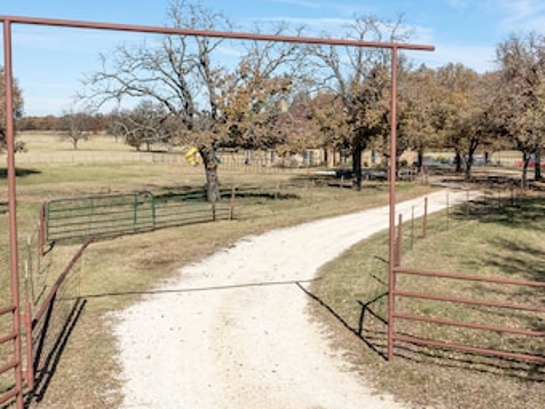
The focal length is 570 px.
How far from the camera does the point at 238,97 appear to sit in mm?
29770

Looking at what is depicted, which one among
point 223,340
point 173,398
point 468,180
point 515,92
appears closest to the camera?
point 173,398

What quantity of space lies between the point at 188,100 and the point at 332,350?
75.4 ft

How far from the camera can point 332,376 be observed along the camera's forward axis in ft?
29.6

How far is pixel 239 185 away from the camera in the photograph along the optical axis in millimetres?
45323

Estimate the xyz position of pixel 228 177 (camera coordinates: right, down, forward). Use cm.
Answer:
(-404, -256, 5426)

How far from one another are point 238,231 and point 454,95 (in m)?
29.8

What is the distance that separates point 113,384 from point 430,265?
1019 cm

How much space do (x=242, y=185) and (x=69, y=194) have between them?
12747 millimetres

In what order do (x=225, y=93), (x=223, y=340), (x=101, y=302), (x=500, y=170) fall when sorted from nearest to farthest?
(x=223, y=340)
(x=101, y=302)
(x=225, y=93)
(x=500, y=170)

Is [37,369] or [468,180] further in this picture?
[468,180]

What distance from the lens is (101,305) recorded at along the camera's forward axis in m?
13.1

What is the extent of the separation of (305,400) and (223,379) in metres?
1.46

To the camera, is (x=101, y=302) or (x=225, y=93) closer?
(x=101, y=302)

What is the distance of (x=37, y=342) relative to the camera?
10251 millimetres

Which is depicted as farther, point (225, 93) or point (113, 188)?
point (113, 188)

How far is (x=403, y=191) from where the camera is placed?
38327mm

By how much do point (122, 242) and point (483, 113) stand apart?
29.3 metres

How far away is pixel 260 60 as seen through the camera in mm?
30258

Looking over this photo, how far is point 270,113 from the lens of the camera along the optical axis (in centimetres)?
3048

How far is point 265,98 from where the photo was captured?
98.7ft

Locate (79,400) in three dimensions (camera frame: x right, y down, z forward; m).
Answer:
(-2.76, 2.82, 8.48)

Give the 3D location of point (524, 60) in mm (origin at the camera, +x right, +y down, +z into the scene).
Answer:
(17282, -9880, 38035)
